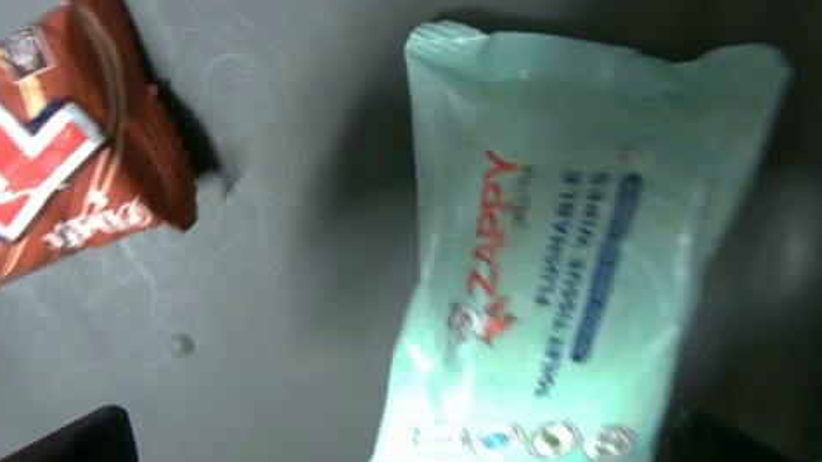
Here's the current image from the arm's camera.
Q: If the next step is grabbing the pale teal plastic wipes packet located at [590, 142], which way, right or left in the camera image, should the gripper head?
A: right
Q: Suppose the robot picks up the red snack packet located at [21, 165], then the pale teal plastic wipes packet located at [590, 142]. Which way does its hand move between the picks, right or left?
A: right
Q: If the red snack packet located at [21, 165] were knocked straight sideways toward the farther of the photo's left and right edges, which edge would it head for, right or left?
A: right
